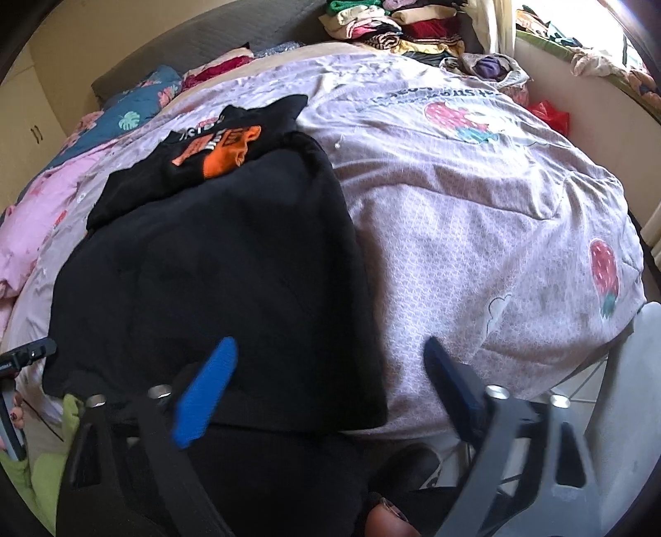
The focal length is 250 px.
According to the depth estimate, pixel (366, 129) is 0.242 meters from the camera.
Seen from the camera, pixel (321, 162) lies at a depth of 0.197 meters.
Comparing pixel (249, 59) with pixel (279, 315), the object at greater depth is pixel (249, 59).
